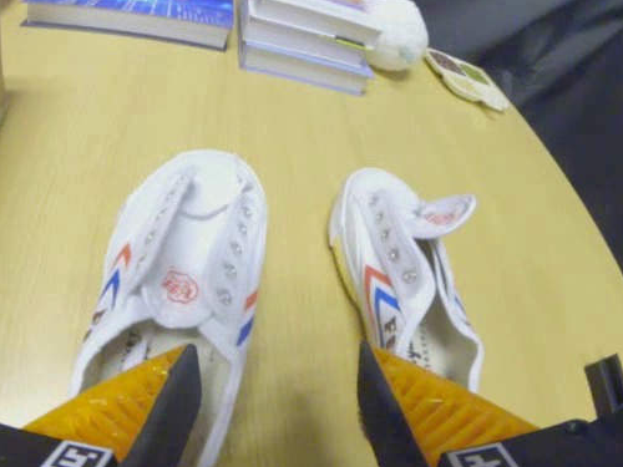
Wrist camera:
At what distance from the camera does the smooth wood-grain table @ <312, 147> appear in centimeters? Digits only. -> 37.9
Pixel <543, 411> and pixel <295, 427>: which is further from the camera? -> pixel <543, 411>
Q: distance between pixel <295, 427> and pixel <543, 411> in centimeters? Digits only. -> 22.8
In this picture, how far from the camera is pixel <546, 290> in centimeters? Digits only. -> 38.7
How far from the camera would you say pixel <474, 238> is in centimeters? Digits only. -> 39.2
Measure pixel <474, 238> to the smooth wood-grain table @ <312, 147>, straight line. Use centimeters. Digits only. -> 19.3
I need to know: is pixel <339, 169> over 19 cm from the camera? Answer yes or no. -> yes
